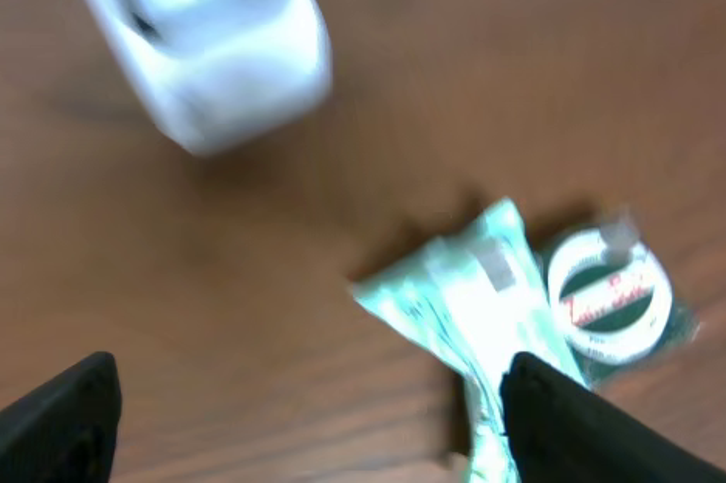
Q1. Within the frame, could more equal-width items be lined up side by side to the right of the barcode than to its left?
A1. no

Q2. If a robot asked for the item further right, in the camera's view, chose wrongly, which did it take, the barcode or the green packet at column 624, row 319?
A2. the barcode

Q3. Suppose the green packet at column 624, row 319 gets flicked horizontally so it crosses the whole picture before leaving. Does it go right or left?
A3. left

